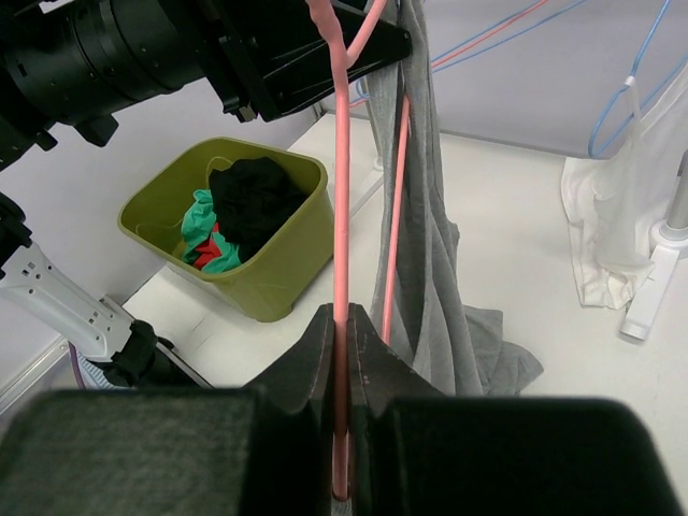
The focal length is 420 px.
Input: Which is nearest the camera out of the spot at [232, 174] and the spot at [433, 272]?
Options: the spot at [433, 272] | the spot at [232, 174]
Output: the spot at [433, 272]
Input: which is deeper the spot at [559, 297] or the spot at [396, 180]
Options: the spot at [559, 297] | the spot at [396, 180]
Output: the spot at [559, 297]
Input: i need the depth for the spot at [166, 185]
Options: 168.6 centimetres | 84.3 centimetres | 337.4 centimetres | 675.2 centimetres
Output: 84.3 centimetres
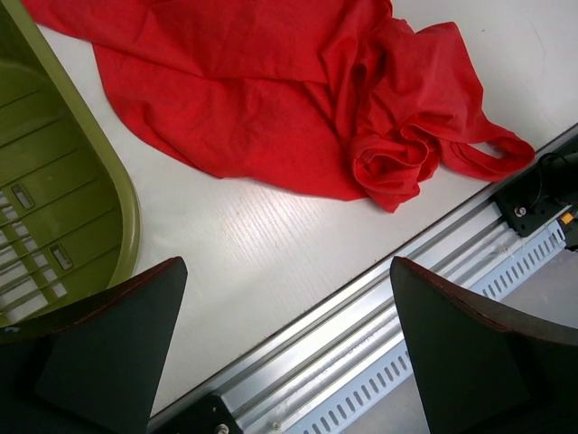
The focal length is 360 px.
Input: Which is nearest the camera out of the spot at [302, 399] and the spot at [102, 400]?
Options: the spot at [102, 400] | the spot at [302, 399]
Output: the spot at [102, 400]
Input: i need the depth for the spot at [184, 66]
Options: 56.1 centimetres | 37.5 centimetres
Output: 37.5 centimetres
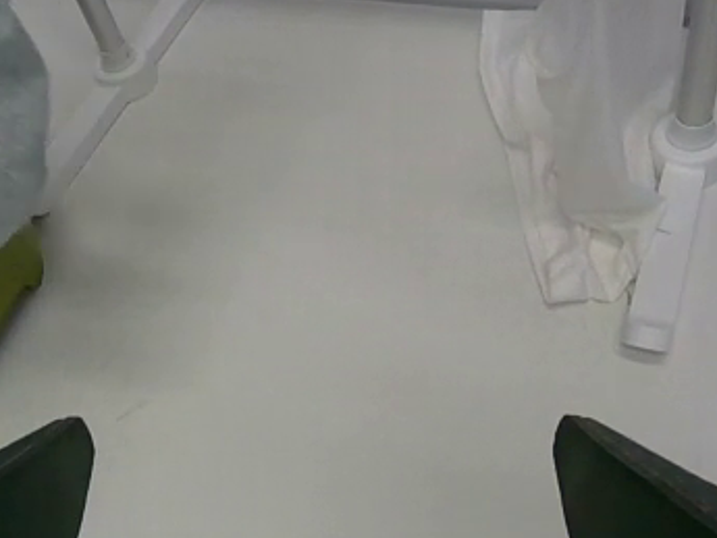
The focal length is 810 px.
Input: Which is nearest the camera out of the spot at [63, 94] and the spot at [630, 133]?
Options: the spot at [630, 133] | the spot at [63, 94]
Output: the spot at [630, 133]
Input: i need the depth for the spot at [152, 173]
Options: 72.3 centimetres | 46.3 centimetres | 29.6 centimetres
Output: 72.3 centimetres
